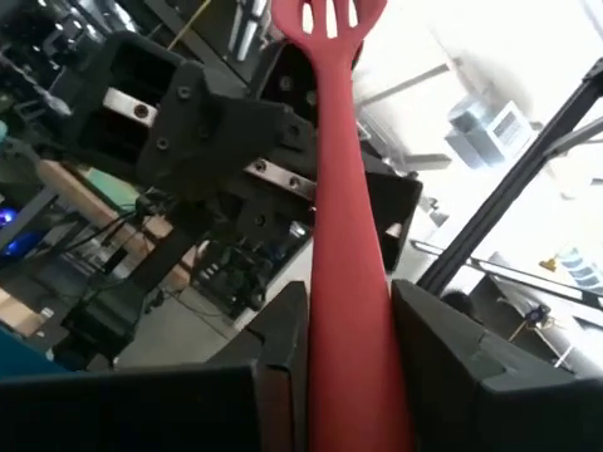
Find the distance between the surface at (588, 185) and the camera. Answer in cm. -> The camera is 285.9 centimeters from the surface at (588, 185).
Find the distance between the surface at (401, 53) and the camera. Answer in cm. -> The camera is 343.6 centimeters from the surface at (401, 53).
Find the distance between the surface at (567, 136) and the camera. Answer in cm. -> The camera is 69.6 centimeters from the surface at (567, 136).
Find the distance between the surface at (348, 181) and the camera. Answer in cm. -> The camera is 11.6 centimeters from the surface at (348, 181).
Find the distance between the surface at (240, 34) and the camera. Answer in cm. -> The camera is 356.9 centimeters from the surface at (240, 34).
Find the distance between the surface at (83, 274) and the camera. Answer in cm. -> The camera is 266.1 centimeters from the surface at (83, 274).
